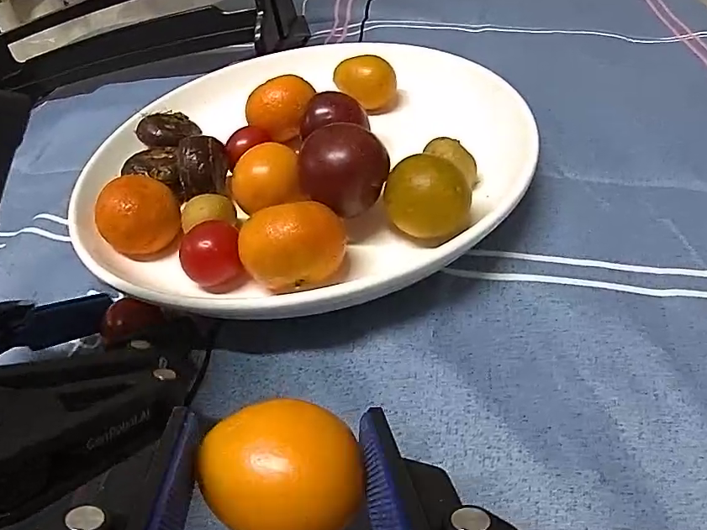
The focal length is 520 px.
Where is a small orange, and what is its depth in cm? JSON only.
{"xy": [292, 244], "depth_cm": 19.8}
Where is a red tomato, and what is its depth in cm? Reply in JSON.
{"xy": [208, 252], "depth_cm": 21.9}
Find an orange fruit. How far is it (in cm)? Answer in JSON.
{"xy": [278, 468], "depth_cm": 10.2}
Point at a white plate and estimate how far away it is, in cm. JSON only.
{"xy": [446, 97], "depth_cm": 29.7}
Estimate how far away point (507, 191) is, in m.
0.20
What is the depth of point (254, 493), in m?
0.10
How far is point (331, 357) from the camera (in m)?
0.20
